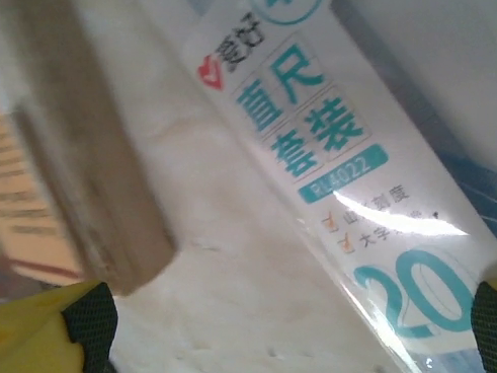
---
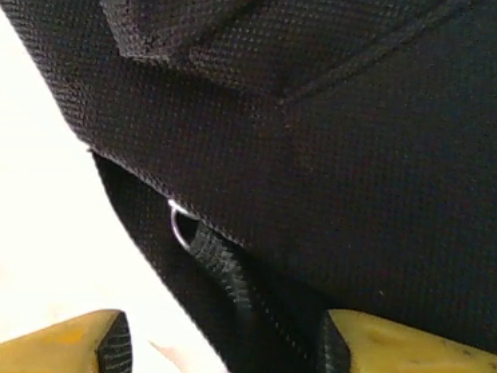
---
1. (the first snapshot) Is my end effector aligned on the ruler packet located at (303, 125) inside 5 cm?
Yes.
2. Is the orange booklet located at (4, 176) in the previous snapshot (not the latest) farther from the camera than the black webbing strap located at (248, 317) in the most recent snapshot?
Yes.
